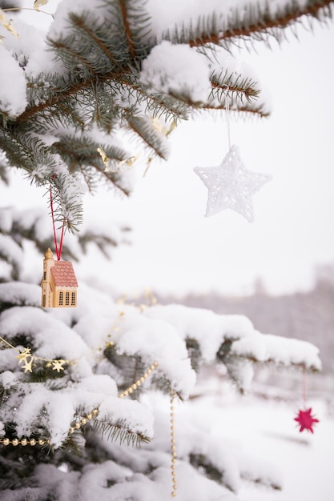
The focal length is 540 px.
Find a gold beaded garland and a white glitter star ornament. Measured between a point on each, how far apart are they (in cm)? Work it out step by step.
Gold beaded garland: pixel (173, 446), depth ≈ 74.6 cm
White glitter star ornament: pixel (231, 186), depth ≈ 63.4 cm
Offset in the image plane ≈ 35.5 cm
Depth offset = 74.6 − 63.4 = 11.2 cm
Straight-line distance = √(offset in the image plane² + depth offset²) = √(35.5² + 11.2²) = 37.2 cm
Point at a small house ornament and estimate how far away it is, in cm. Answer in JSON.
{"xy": [58, 283], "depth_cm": 61.8}
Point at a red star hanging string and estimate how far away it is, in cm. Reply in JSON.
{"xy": [306, 413], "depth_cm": 92.3}
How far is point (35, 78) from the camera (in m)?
0.539
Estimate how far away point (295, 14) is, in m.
0.422
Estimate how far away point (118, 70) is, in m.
0.502
